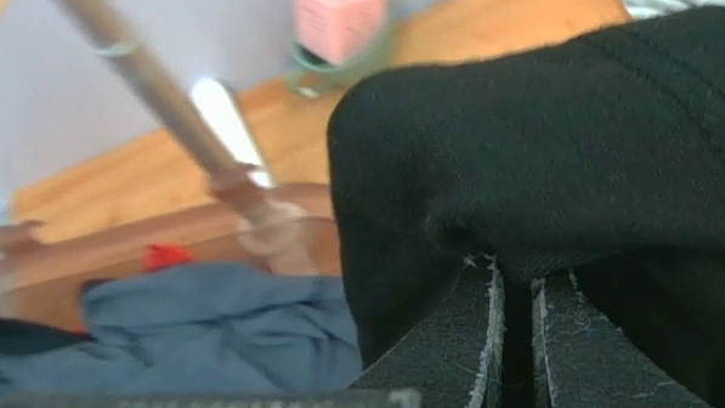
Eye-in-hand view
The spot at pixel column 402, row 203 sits 12.8 cm from the camera.
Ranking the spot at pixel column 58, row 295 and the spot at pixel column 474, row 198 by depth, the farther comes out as the spot at pixel column 58, row 295.
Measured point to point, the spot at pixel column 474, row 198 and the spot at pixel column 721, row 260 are 4.0 cm apart.
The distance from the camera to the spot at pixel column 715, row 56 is 12.0 cm.
